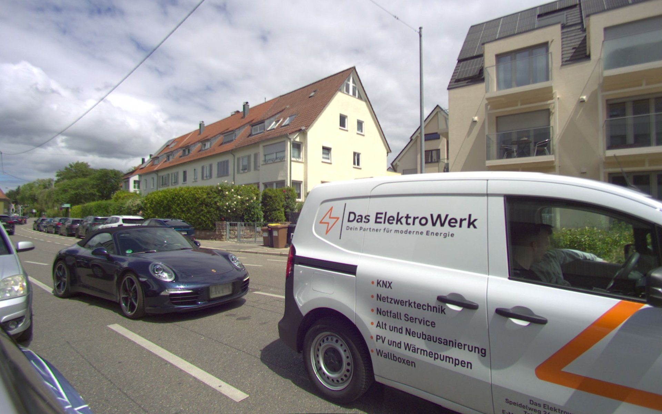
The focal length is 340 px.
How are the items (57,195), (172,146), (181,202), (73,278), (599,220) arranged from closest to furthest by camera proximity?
1. (599,220)
2. (73,278)
3. (181,202)
4. (57,195)
5. (172,146)

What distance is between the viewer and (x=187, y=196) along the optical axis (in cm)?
2210

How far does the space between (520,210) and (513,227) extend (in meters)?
0.10

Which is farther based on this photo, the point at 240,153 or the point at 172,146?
the point at 172,146

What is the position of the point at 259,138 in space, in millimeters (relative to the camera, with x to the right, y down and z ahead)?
(-5827, -5740, 30239)

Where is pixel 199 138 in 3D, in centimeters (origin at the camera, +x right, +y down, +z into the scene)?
(-1697, -872, 4602)

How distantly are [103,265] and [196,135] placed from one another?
46.5 meters

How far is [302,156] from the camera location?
86.1 feet

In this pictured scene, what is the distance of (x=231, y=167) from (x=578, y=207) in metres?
33.6

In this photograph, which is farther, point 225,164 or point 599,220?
point 225,164

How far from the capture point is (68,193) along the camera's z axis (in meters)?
48.1

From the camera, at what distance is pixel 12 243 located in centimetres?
435

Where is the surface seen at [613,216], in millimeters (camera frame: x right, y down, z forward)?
(1457, 51, 1742)

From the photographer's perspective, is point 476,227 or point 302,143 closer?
point 476,227

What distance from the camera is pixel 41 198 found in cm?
5276

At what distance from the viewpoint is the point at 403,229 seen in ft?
8.17

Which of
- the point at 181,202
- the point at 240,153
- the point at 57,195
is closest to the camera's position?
the point at 181,202

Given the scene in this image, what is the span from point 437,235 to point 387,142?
105ft

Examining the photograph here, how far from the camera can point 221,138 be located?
3876 centimetres

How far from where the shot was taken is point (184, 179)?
136 ft

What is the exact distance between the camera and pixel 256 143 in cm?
2757

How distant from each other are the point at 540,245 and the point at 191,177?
41343mm

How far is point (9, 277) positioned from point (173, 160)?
44363mm
